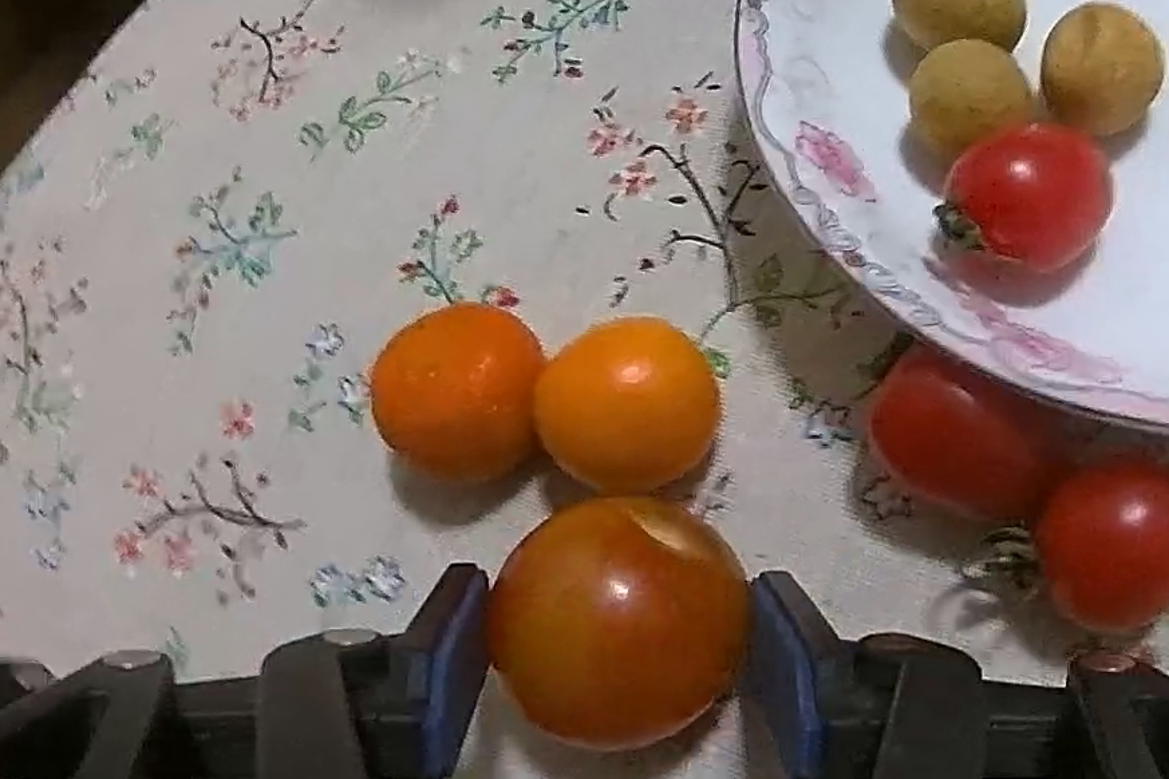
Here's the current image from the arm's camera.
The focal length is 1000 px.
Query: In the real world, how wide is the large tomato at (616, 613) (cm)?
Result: approximately 3.5 cm
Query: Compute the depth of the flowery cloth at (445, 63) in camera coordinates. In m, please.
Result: approximately 0.267 m
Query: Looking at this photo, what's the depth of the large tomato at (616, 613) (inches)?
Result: approximately 4.8 in
